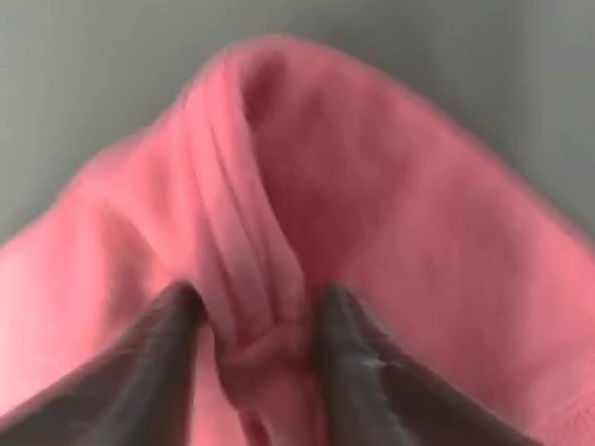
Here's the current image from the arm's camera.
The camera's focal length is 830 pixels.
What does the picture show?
A blurry close-up of dark gripper fingers at a folded piece of pinkish-red fabric on a grey surface.
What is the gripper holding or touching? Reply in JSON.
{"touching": "pinkish-red fabric"}
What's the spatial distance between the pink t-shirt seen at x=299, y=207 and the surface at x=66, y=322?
0.052 m
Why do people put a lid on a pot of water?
To make it boil faster
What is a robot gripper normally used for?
Grasping and moving objects
